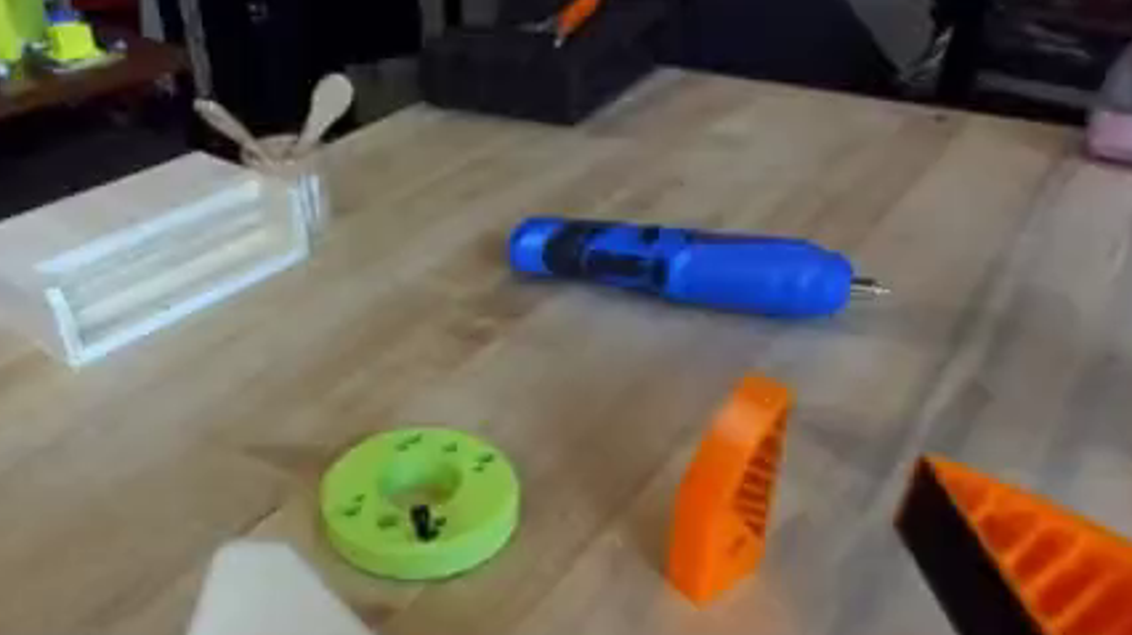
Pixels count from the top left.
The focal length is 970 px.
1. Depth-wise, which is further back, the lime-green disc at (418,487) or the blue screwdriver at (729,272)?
Depth comparison of the lime-green disc at (418,487) and the blue screwdriver at (729,272): the farther is the blue screwdriver.
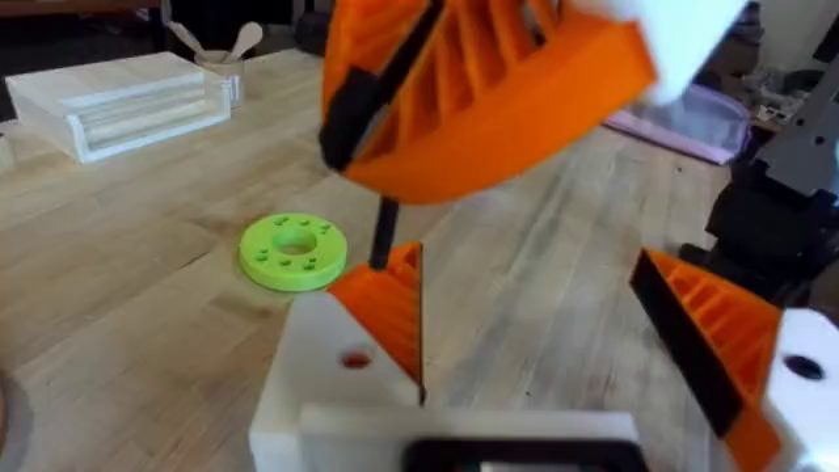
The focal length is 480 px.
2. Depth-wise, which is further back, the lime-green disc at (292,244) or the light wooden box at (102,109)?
Depth comparison of the lime-green disc at (292,244) and the light wooden box at (102,109): the farther is the light wooden box.
